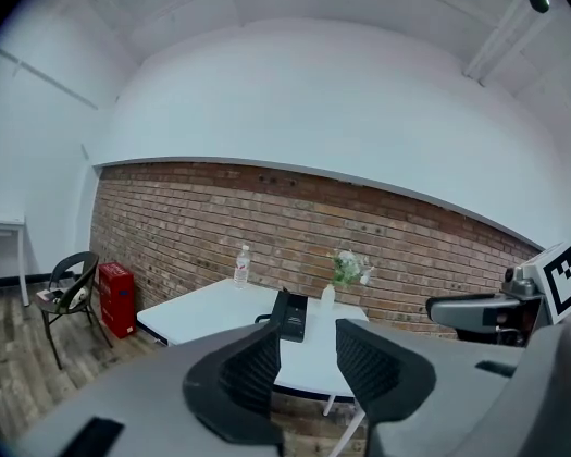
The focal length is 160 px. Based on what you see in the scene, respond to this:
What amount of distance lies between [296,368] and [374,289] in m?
0.676

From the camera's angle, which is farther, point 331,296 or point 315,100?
point 315,100

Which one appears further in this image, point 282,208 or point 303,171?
point 282,208

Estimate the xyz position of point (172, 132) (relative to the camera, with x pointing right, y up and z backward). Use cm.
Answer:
(-83.4, 70.2, -102.1)

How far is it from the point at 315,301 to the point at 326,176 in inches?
27.05

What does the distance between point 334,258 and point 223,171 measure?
0.886 m

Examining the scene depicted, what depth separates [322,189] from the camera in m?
0.920

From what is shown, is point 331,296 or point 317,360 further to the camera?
point 331,296

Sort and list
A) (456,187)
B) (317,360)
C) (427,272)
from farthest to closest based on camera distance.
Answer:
(427,272)
(456,187)
(317,360)

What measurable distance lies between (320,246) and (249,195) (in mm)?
524

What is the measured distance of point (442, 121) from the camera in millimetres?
640

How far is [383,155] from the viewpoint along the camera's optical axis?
0.723 meters

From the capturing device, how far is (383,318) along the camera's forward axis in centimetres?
77.6

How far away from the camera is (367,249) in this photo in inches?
33.00

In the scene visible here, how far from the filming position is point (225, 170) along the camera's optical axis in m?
1.056

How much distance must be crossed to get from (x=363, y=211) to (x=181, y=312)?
96.6cm

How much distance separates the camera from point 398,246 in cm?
80.2

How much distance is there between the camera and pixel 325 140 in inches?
31.09

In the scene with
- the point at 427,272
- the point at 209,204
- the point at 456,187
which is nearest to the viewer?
the point at 456,187

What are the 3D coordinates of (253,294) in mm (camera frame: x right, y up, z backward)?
(-165, -330, -796)

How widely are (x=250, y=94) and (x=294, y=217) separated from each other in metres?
0.848

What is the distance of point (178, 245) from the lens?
42.76 inches

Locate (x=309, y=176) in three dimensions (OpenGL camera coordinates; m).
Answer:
(0.136, 0.305, -0.942)
